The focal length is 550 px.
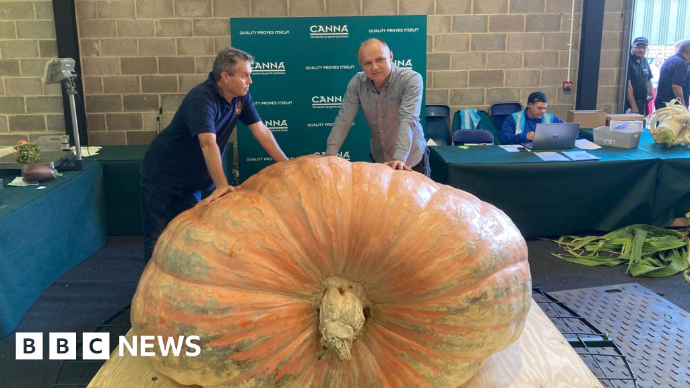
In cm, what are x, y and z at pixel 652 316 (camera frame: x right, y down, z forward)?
(160, 64, 288)

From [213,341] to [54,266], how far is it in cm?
263

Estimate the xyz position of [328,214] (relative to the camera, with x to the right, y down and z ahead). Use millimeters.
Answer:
(-38, 47, 1274)

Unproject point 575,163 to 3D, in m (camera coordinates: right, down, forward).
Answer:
(1.64, -0.22, 3.91)

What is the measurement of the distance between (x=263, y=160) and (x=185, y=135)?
2.33 metres

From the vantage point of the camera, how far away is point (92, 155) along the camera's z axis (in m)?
4.44

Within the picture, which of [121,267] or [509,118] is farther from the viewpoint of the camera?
[509,118]

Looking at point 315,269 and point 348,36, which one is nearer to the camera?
point 315,269

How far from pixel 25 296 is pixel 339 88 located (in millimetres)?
2991

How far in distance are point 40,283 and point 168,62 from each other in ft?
9.35

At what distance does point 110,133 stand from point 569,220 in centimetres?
436

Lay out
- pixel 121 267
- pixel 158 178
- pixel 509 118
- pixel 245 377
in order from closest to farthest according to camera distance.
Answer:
pixel 245 377 < pixel 158 178 < pixel 121 267 < pixel 509 118

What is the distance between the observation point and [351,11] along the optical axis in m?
5.36

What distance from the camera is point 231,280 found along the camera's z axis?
1.21 m

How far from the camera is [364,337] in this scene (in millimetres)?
1268

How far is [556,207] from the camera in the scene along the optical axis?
13.2 ft

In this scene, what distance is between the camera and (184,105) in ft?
8.33

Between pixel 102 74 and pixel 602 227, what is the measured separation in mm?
4715

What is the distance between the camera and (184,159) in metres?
2.76

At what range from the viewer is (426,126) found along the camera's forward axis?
559 cm

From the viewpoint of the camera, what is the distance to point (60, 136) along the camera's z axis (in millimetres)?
4070

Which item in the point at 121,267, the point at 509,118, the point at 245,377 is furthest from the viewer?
the point at 509,118

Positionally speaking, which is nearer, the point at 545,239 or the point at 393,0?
the point at 545,239
